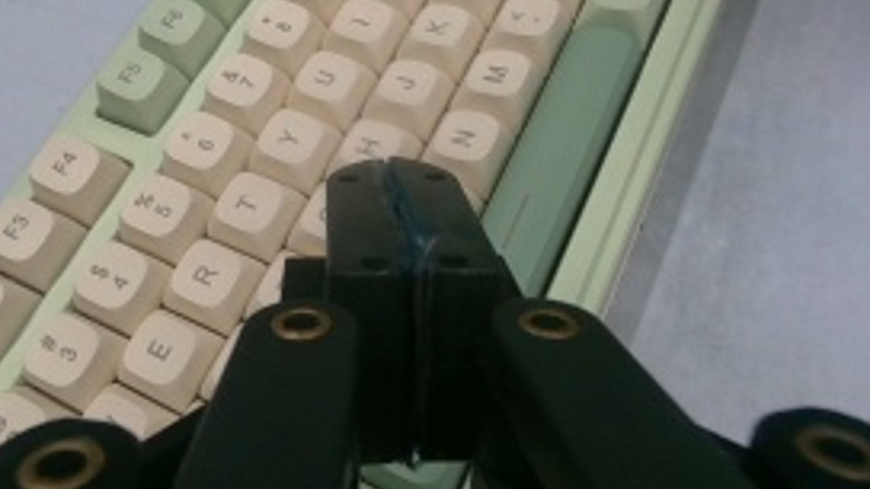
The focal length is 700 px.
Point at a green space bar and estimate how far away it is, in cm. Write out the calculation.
Position in the image: (570, 123)
Edges: (521, 137), (594, 168)
Apparent size = sqrt((594 - 521)**2 + (168 - 137)**2) = 79 px
Actual size ~ 1.7 cm
Distance from the camera = focal length * actual size / apparent size = 700 * 1.7 / 79 = 15.1 cm
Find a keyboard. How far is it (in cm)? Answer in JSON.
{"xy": [455, 23], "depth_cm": 16.9}
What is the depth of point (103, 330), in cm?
14.8
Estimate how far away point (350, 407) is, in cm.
6.7
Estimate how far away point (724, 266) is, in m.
0.159
